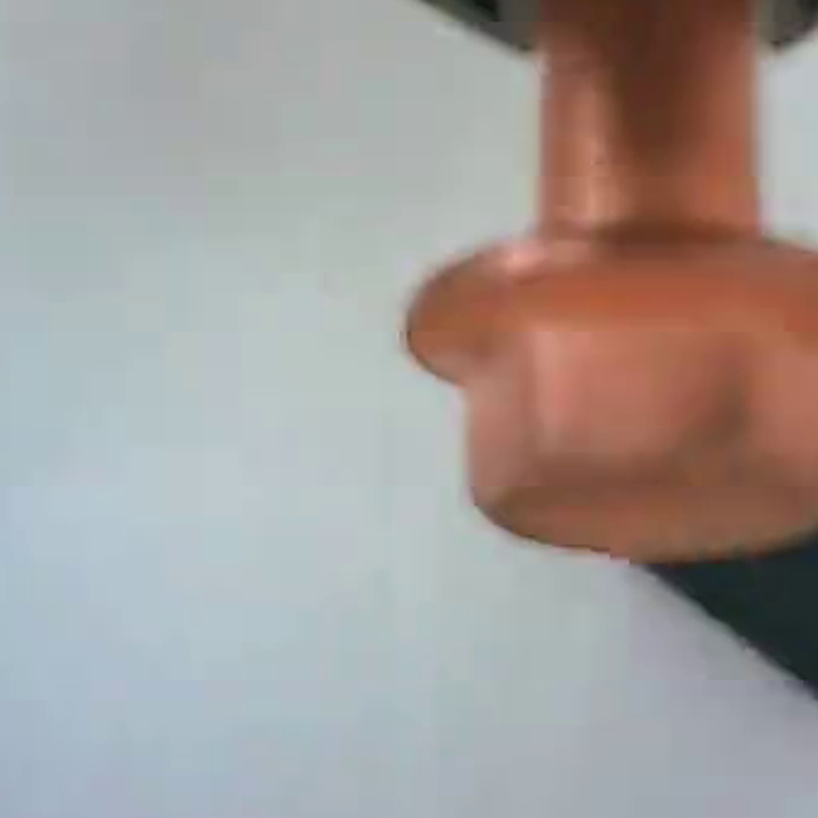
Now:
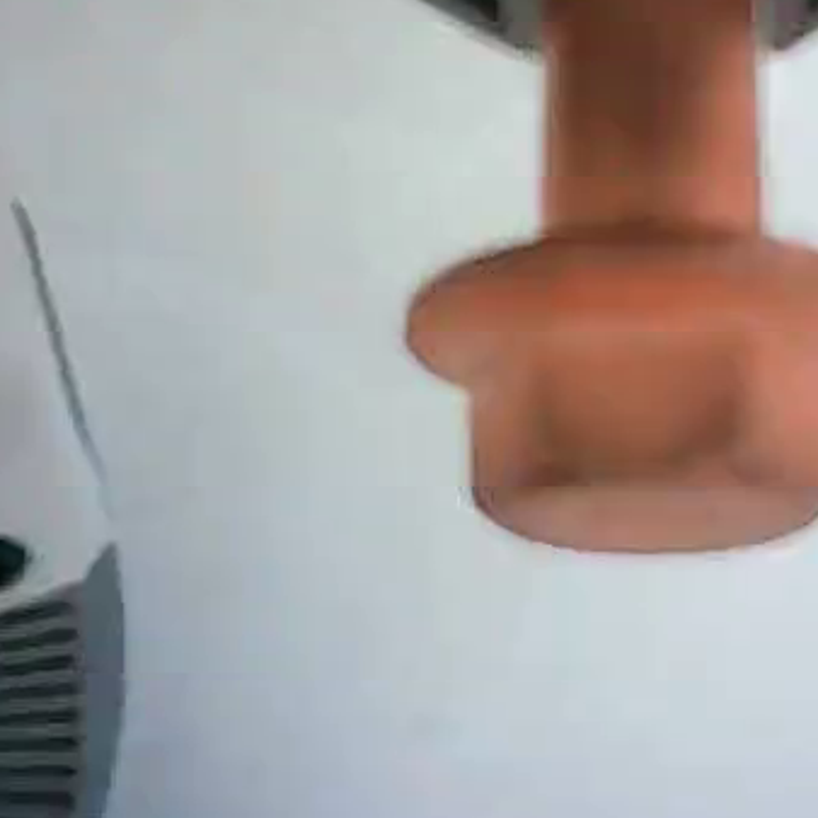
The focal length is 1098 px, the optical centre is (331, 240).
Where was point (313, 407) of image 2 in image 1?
[9, 571]
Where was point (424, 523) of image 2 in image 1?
[144, 665]
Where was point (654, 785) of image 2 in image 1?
out of view
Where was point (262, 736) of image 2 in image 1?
out of view
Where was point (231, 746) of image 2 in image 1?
out of view
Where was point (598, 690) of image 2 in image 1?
[357, 800]
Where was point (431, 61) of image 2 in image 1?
[40, 233]
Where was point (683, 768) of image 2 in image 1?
out of view
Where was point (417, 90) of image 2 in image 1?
[34, 260]
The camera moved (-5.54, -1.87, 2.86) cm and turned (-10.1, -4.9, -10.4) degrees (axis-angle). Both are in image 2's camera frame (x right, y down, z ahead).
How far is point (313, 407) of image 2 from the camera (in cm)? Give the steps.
In image 1: (9, 571)
Lens distortion: small
With the camera's turn undone = (9, 571) rotated by (10.1, 4.9, 10.4) degrees = (83, 313)
Parallax in x = 83 − 313 = -230 px
Pixels from centre = 83 − 331 = -248 px
Depth = (focal length × move right − pixels from centre × move ahead) ÷ parallax = (1098 × (-5.54) − (-248) × 2.86) ÷ (-230) = (-6082.92 − (-709.28)) ÷ (-230) = -5373.64 ÷ (-230) = 23.4 cm
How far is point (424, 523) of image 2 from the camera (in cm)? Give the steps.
In image 1: (144, 665)
Lens distortion: small
With the camera's turn undone = (144, 665) rotated by (10.1, 4.9, 10.4) degrees = (194, 422)
Parallax in x = 194 − 424 = -230 px
Pixels from centre = 194 − 331 = -137 px
Depth = (focal length × move right − pixels from centre × move ahead) ÷ parallax = (1098 × (-5.54) − (-137) × 2.86) ÷ (-230) = (-6082.92 − (-391.82)) ÷ (-230) = -5691.1 ÷ (-230) = 24.7 cm
